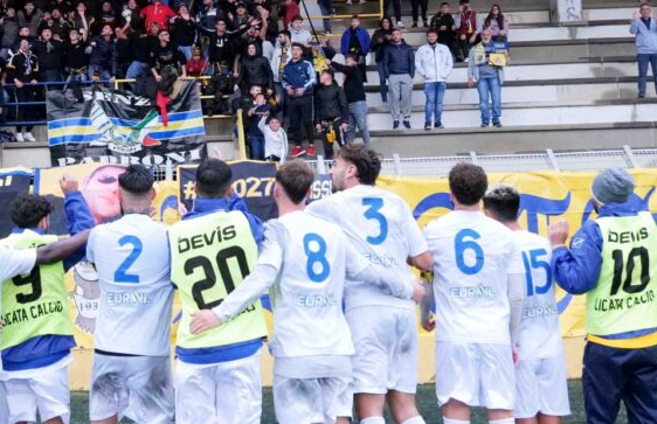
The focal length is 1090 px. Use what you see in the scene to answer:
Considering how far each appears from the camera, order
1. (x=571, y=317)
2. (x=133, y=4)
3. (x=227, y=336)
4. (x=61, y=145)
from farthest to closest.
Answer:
(x=133, y=4), (x=61, y=145), (x=571, y=317), (x=227, y=336)

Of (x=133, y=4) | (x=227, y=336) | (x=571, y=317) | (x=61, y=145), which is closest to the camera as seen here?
(x=227, y=336)

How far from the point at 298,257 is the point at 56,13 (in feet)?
53.2

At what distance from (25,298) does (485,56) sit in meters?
16.1

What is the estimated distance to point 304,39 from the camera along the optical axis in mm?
20631

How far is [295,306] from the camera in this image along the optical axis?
5.85m

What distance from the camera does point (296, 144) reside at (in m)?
18.5

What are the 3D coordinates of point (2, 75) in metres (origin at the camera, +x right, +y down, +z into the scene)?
(-6.00, -2.52, 19.64)

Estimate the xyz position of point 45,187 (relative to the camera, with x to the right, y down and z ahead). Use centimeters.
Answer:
(-348, -30, 1316)

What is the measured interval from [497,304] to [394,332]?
621mm

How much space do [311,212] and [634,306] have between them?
75.4 inches

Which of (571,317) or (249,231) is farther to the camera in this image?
(571,317)

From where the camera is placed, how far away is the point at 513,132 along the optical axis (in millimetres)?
20658

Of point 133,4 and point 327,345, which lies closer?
point 327,345

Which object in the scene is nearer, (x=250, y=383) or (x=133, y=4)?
(x=250, y=383)

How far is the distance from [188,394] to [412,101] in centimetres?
1696

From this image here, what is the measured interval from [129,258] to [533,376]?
242 cm

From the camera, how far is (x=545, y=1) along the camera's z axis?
27.9 meters

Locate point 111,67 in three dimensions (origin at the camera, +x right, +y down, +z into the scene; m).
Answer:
(-3.99, -2.67, 19.82)

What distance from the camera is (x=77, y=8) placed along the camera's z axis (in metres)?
20.9

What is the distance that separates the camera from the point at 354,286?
20.9 feet

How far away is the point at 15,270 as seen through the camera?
19.5 ft

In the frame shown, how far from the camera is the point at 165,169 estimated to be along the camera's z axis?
14.2 meters
